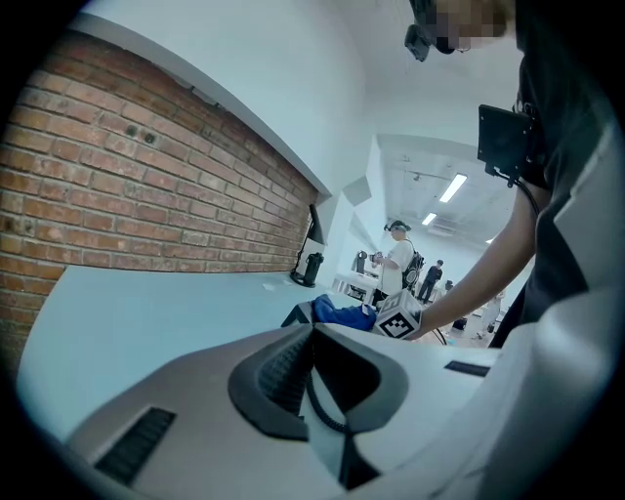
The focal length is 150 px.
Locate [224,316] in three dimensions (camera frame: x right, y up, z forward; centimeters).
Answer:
(-25.3, -19.2, 36.1)

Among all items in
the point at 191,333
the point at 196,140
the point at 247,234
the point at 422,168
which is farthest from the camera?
the point at 422,168

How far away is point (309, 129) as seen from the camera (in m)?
0.68

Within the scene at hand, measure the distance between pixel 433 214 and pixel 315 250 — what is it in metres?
5.62

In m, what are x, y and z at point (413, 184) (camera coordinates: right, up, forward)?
(2.663, 1.738, 3.286)

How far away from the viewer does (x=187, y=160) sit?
15.19 inches

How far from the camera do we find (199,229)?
1.664 ft

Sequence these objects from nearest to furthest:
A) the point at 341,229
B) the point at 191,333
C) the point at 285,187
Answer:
the point at 191,333 → the point at 285,187 → the point at 341,229

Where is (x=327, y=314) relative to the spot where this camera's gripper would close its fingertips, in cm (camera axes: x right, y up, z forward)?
(2.9, -11.6, 25.1)

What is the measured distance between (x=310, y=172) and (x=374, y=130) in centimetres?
92.8

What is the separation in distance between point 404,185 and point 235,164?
170.57 inches

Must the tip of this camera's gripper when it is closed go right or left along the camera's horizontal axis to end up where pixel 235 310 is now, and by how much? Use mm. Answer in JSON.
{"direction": "left", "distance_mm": 252}

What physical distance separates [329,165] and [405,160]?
2.83 meters

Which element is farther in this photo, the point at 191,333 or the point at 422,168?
the point at 422,168

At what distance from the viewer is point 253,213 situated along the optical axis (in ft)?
2.35

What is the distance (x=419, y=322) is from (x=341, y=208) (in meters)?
1.09

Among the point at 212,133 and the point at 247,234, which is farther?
the point at 247,234

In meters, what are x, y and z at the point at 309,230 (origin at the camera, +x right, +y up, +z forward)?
(-0.027, 0.120, 0.947)

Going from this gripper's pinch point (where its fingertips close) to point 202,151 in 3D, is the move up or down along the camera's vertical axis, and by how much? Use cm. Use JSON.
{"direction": "up", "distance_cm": 42.4}

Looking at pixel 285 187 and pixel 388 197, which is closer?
pixel 285 187

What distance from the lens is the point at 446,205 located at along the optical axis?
3.54 metres

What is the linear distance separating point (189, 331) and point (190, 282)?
0.877 ft

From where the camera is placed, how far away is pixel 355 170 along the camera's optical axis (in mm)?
1087

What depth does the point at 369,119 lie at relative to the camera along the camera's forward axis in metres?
1.13

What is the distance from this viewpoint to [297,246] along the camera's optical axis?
1134 millimetres

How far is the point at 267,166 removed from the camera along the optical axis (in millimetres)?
696

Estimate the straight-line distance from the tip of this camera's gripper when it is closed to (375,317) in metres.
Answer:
0.27
